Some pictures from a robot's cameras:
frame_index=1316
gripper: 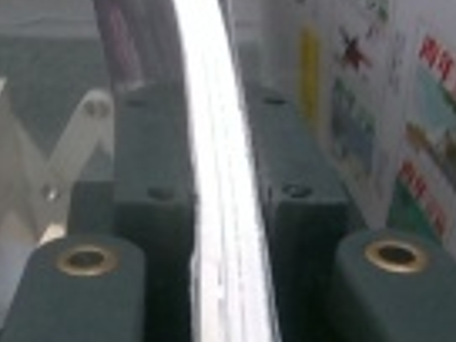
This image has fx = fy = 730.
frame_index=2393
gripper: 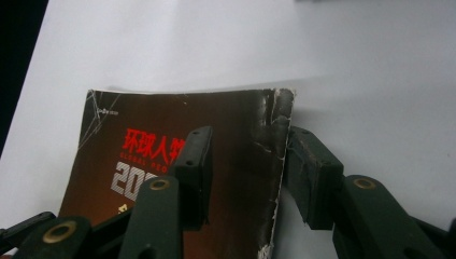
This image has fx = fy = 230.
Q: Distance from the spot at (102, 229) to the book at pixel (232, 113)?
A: 7.5 centimetres.
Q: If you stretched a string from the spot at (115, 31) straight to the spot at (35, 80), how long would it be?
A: 24.6 centimetres.
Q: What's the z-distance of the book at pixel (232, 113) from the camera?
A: 11.8 centimetres.
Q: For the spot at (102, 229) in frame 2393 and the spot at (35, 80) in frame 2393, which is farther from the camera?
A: The spot at (35, 80) in frame 2393.
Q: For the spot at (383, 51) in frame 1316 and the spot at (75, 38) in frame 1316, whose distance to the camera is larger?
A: The spot at (75, 38) in frame 1316.
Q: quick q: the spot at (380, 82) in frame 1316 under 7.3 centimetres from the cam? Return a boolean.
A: False
